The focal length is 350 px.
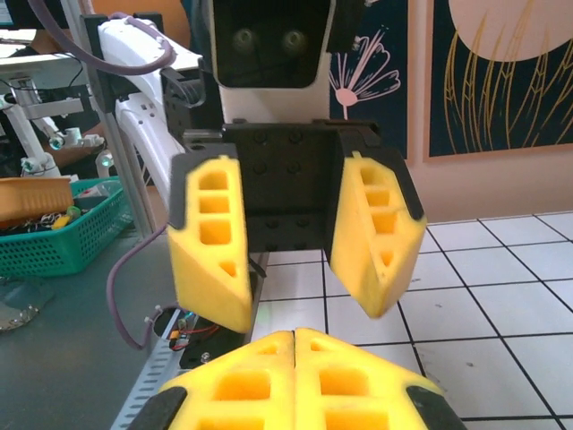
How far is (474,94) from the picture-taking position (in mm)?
658

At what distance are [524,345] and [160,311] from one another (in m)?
0.473

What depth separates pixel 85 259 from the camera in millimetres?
681

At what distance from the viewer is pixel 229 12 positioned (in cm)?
12.4

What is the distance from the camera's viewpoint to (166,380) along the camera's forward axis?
1.345ft

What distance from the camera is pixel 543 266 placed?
20.32 inches

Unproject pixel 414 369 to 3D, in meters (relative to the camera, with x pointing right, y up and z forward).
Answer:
(0.140, -0.164, 0.382)

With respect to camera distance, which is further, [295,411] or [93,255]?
[93,255]

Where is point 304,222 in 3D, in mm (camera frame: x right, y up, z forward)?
(10, -2, 183)

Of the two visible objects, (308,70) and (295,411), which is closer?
(295,411)

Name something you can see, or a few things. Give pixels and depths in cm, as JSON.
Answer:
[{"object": "green basket", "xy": [63, 236], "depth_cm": 61.7}]

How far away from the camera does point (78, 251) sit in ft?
2.151

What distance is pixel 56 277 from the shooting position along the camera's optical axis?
0.670m

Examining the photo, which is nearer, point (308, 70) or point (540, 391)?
point (308, 70)

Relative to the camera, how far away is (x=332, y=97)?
0.676 meters

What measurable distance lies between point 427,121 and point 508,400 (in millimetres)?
507

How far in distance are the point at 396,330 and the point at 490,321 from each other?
0.116 metres

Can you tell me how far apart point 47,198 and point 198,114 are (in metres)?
0.587
